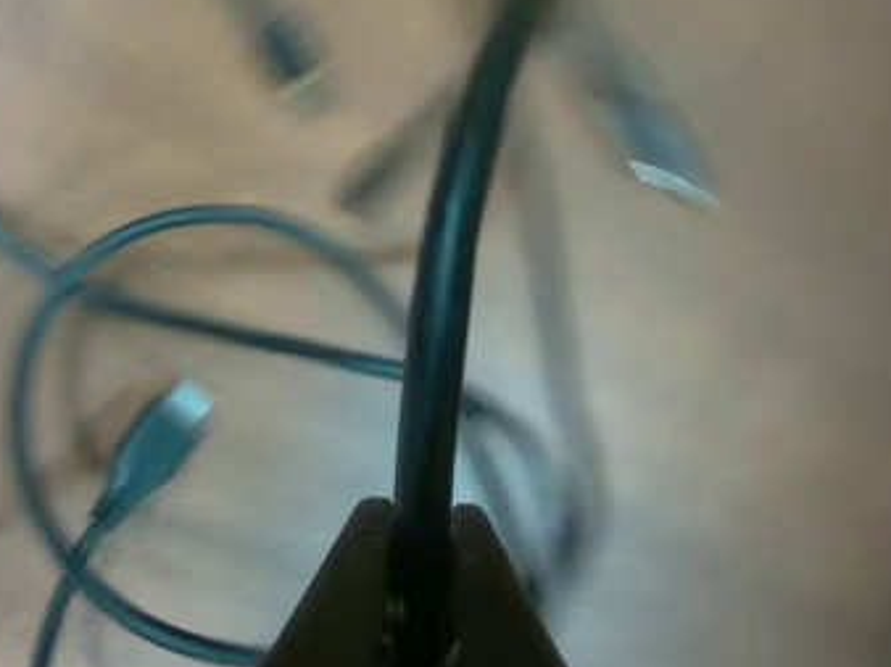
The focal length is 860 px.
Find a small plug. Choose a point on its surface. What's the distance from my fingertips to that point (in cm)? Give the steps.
Where the fingertips would meet: at (418, 547), depth ≈ 9.5 cm
Small plug: at (164, 431), depth ≈ 30.5 cm
Ahead = object depth - fingertip depth = 30.5 - 9.5 = 21.0 cm
Right of the fingertips ≈ -9.3 cm
Down from the fingertips ≈ 3.3 cm
Distance = √(ahead² + right² + down²) = √(21.0² + (-9.3)² + 3.3²) = 23.2 cm
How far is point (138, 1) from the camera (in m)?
0.288
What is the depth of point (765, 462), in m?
0.458
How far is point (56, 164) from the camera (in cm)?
28.0
